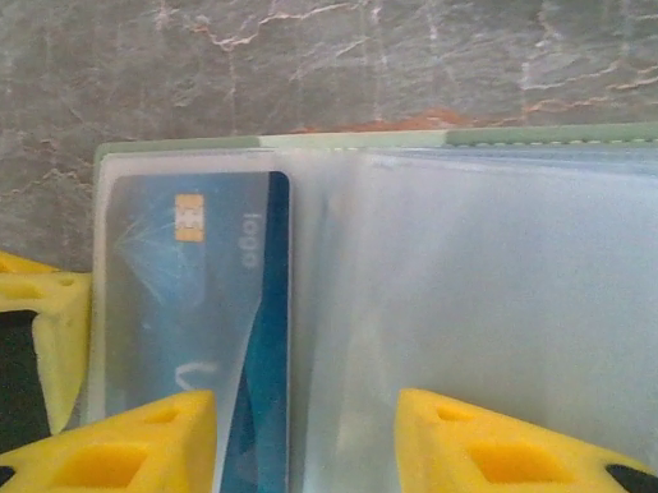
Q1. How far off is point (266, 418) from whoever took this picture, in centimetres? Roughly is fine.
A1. 11 cm

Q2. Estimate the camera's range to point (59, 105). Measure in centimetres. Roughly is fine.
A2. 15 cm

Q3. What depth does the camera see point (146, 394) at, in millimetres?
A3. 126 mm

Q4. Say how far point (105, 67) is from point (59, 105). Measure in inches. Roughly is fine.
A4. 1 in

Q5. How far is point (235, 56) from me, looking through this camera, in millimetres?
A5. 122 mm

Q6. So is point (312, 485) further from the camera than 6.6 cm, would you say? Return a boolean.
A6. true

